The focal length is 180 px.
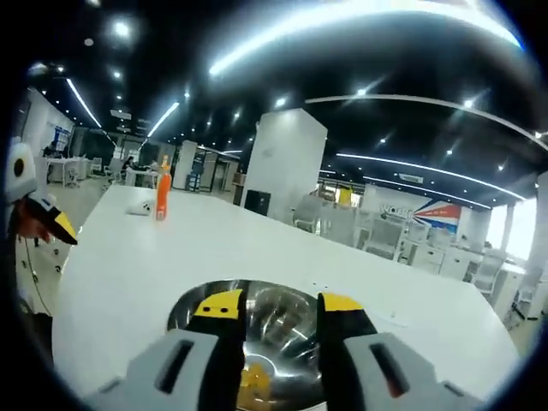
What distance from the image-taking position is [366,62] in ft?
5.48

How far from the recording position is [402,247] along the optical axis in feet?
6.26

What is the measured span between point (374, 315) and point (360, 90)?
117.89 inches

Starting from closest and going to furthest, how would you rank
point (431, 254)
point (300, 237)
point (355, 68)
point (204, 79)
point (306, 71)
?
point (300, 237)
point (431, 254)
point (355, 68)
point (306, 71)
point (204, 79)

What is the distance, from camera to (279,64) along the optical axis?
2174mm

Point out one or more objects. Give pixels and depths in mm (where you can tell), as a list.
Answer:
- orange bottle (162,193): 642 mm
- bowl (282,320)

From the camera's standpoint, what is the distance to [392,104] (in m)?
2.37

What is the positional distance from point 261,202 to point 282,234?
200.0 cm

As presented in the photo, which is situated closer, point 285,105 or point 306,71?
point 306,71

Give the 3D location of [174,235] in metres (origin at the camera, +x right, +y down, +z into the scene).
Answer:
(-0.384, 0.103, 0.555)

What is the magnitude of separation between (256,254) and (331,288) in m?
0.28

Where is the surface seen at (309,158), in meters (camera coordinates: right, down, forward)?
(0.552, -0.970, 3.517)

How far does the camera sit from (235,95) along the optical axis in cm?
324.7

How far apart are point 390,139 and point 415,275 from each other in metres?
3.99

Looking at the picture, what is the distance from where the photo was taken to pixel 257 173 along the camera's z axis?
3.46 metres

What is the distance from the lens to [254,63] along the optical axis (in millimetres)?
2213

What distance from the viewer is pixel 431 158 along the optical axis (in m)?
3.42

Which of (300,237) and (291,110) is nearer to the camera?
(300,237)
